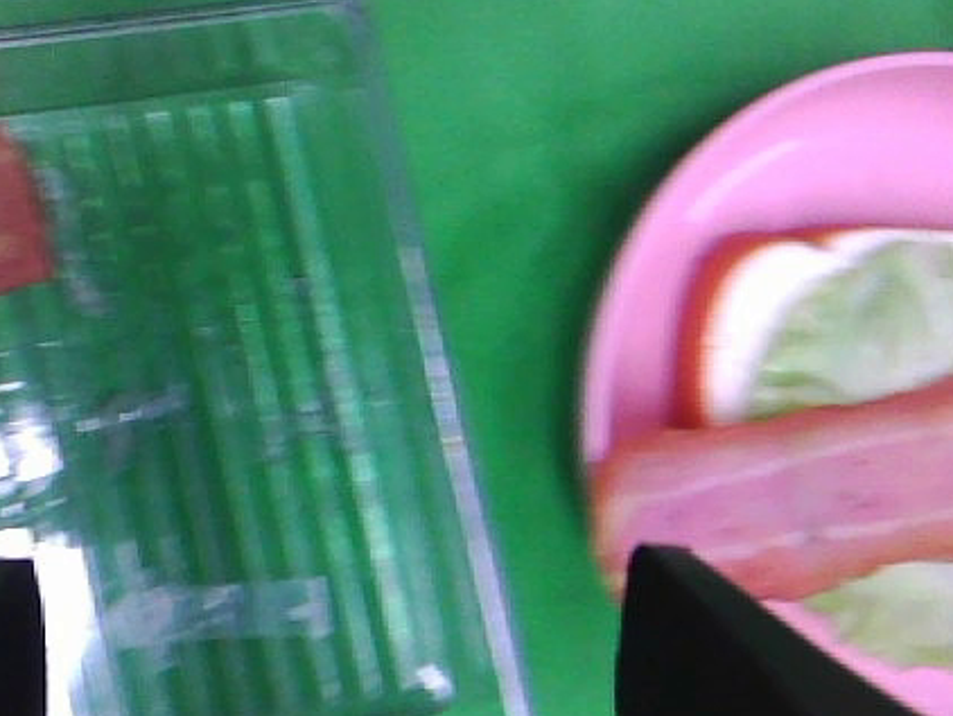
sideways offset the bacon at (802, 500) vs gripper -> Right by 12.2 cm
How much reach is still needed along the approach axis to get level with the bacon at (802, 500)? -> About 14.7 cm
